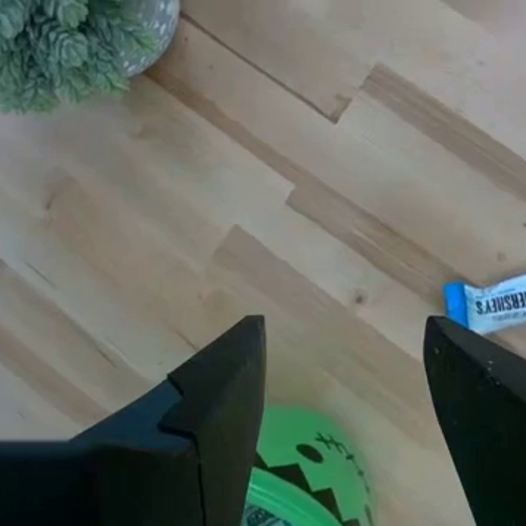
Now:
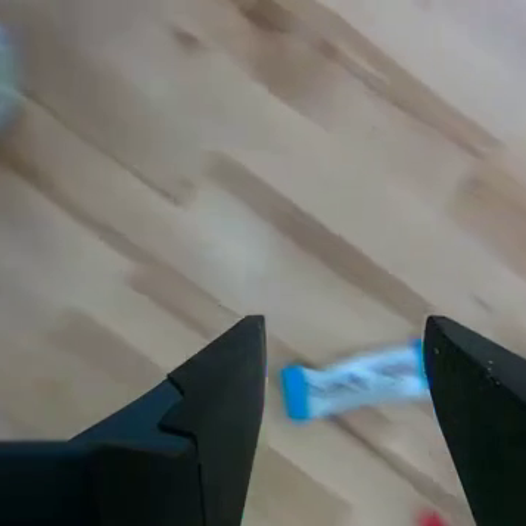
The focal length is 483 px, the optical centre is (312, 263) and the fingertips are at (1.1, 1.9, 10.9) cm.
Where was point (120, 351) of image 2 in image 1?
[278, 270]
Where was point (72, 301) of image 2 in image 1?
[233, 219]
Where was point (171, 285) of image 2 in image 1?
[328, 203]
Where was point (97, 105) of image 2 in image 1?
[252, 21]
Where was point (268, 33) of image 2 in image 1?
out of view
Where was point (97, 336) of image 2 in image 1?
[257, 255]
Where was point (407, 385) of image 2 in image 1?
out of view
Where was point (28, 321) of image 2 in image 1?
[193, 240]
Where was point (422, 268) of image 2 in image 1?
out of view
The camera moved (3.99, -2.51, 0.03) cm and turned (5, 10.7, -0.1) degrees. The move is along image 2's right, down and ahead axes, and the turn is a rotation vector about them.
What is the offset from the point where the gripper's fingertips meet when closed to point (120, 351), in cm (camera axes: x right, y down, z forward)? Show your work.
Same point in image 1: (278, 270)
Lens distortion: small
With the camera's turn undone = (278, 270) rotated by (-5, -10.7, 0.1) degrees = (185, 313)
Shift in x = 185 − 120 = 65 px
Pixels from centre = 185 − 312 = -127 px
Depth = (focal length × move right − pixels from centre × move ahead) ÷ shift = (483 × 3.99 − (-127) × 0.03) ÷ 65 = (1927.17 − (-3.81)) ÷ 65 = 1930.98 ÷ 65 = 29.7 cm
Right of the camera = (x − centre x) × depth ÷ focal length = (120 − 312) × 29.7 ÷ 483 = -11.8 cm
Down from the camera = (y − centre y) × depth ÷ focal length = (351 − 263) × 29.7 ÷ 483 = 5.4 cm
From the fingertips = (right, down, depth) − fingertips = (-11.8, 5.4, 29.7) − (1.1, 1.9, 10.9) = (-12.9, 3.5, 18.8) cm
Between the fingers? no
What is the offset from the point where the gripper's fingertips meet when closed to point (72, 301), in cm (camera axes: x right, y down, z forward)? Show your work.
Same point in image 1: (233, 219)
Lens distortion: small
With the camera's turn undone = (233, 219) rotated by (-5, -10.7, 0.1) degrees = (137, 260)
Shift in x = 137 − 72 = 65 px
Pixels from centre = 137 − 312 = -175 px
Depth = (focal length × move right − pixels from centre × move ahead) ÷ shift = (483 × 3.99 − (-175) × 0.03) ÷ 65 = (1927.17 − (-5.25)) ÷ 65 = 1932.42 ÷ 65 = 29.7 cm
Right of the camera = (x − centre x) × depth ÷ focal length = (72 − 312) × 29.7 ÷ 483 = -14.8 cm
Down from the camera = (y − centre y) × depth ÷ focal length = (301 − 263) × 29.7 ÷ 483 = 2.3 cm
From the fingertips = (right, down, depth) − fingertips = (-14.8, 2.3, 29.7) − (1.1, 1.9, 10.9) = (-15.9, 0.4, 18.8) cm
Between the fingers? no
